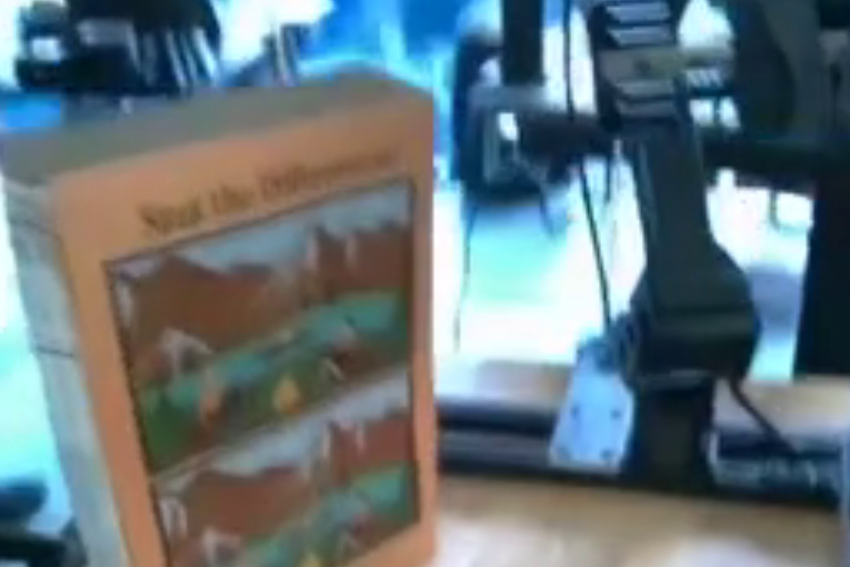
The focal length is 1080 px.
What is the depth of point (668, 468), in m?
0.757
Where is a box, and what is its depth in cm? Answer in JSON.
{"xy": [218, 215], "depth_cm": 48.6}
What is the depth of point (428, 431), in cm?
65.9
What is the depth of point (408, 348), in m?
0.616
